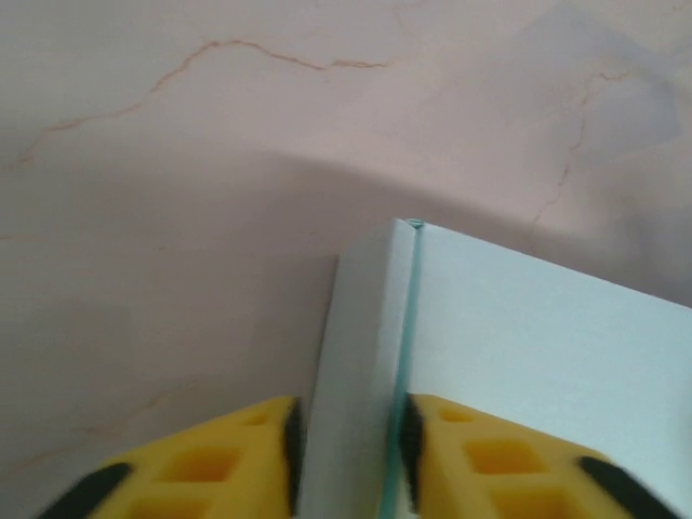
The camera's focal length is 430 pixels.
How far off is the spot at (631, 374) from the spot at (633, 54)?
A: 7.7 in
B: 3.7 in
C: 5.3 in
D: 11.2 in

D

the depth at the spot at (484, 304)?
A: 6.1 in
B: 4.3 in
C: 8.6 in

B

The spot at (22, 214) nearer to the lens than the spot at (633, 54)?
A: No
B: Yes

B

